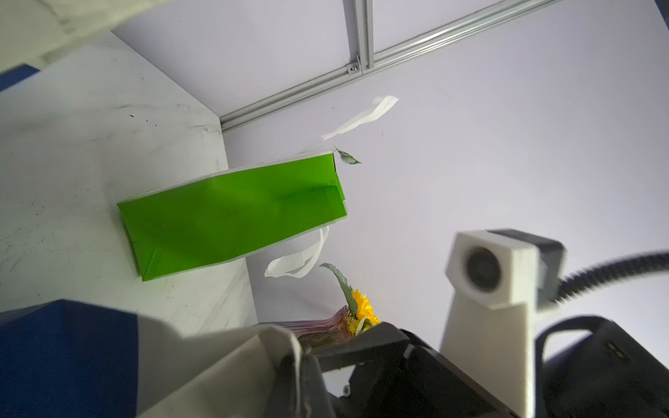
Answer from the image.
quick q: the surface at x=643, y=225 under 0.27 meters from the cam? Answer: no
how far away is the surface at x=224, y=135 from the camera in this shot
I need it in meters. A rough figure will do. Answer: 0.77 meters
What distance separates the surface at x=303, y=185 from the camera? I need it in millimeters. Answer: 343 millimeters
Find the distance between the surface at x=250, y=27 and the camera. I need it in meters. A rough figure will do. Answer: 0.51 meters
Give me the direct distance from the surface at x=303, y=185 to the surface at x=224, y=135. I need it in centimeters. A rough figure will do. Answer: 53 centimeters
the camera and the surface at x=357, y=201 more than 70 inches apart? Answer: no
